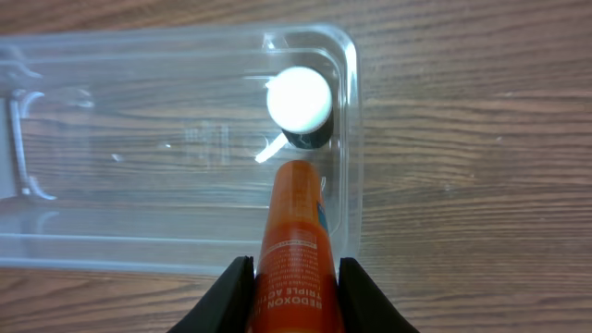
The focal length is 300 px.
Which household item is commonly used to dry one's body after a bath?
A towel

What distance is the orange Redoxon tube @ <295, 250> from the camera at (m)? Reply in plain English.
Close to 0.096 meters.

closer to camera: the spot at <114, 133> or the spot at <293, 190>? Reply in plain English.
It's the spot at <293, 190>.

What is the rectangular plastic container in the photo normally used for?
It is normally used for storing and organising items.

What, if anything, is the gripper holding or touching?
A shiny orange cylindrical object

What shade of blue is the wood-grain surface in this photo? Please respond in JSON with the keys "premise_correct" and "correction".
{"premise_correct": false, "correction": "The wood-grain surface is brown, not blue."}

